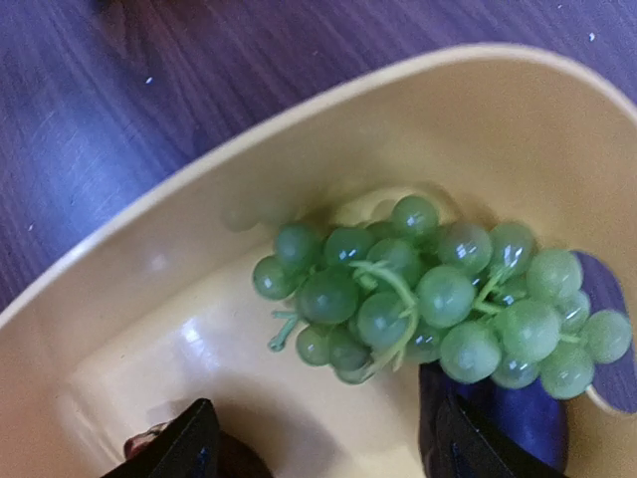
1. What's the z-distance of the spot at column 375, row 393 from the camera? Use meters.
Around 0.162 m.
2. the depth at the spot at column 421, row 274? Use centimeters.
That's 9.9 cm.
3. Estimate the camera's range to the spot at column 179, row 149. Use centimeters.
15.8 cm, roughly.
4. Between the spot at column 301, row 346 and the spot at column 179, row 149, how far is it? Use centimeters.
Around 11.3 cm, point to point.
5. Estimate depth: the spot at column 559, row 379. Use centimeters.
Around 8.0 cm.
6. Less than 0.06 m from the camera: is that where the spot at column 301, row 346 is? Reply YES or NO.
NO
